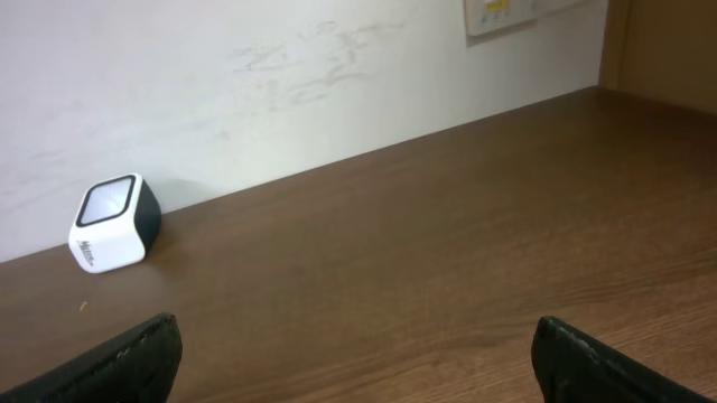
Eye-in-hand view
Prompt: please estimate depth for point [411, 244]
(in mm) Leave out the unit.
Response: 387

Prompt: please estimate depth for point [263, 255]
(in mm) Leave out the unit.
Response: 437

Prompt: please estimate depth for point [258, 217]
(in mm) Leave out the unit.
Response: 522

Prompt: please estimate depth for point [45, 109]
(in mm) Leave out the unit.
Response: 510

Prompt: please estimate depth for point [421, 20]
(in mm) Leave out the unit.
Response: 544

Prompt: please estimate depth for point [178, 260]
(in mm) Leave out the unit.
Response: 473

